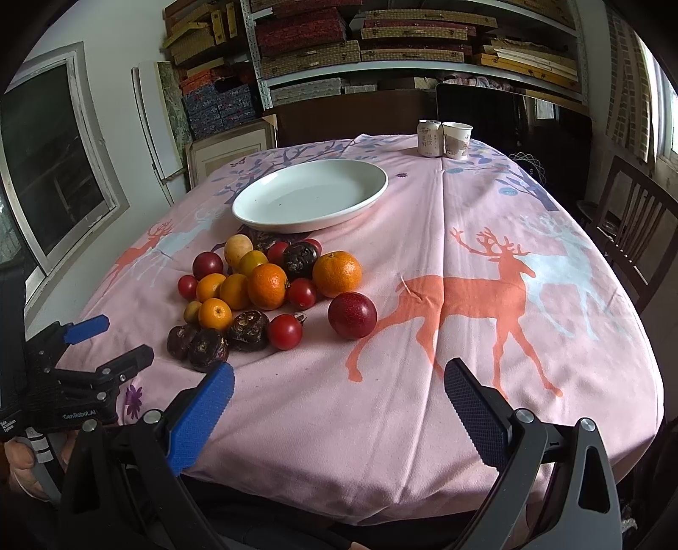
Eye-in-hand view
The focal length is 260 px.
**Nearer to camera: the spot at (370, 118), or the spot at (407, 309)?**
The spot at (407, 309)

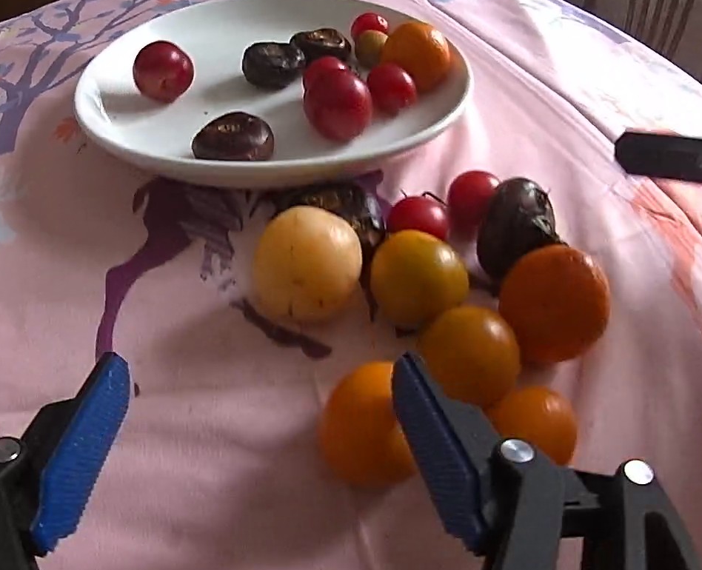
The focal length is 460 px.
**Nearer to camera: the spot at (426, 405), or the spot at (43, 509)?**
The spot at (43, 509)

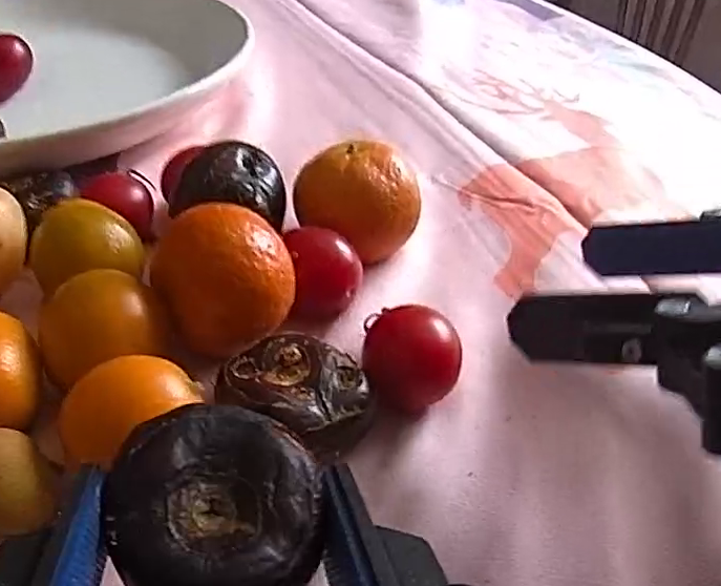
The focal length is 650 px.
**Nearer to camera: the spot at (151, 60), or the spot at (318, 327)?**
The spot at (318, 327)

